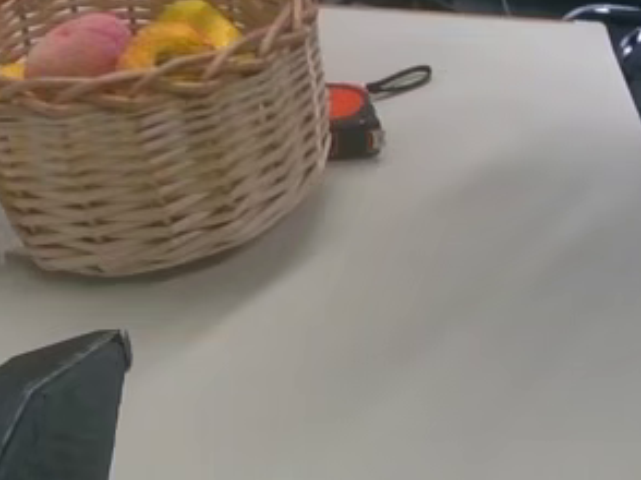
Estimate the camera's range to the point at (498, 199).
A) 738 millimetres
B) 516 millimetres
B
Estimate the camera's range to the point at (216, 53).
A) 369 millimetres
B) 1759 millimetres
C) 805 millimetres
A
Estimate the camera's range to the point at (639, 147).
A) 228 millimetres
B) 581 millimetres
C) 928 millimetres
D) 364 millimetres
B
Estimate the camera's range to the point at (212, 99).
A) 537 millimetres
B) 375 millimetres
B
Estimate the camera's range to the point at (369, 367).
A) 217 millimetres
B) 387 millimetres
B
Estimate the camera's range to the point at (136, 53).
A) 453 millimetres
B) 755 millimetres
A
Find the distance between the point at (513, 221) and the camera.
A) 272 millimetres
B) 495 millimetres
B
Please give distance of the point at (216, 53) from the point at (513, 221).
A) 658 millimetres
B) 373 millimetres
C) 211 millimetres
C
